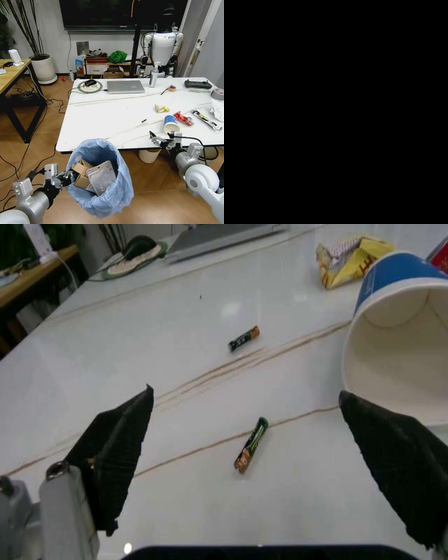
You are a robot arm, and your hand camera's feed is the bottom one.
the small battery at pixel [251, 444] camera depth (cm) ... 18.9
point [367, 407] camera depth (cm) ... 9.9
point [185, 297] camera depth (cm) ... 43.0
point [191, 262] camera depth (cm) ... 54.5
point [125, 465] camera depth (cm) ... 8.9
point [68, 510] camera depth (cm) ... 6.1
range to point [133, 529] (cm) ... 18.7
